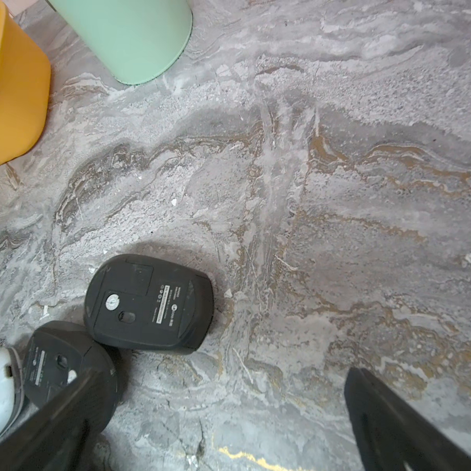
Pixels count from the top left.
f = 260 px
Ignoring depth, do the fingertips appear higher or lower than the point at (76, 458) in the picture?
higher
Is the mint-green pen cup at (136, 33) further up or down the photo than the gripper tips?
up
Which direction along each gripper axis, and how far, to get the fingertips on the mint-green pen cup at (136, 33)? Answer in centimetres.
left by 8.4, up by 13.1 and forward by 22.4
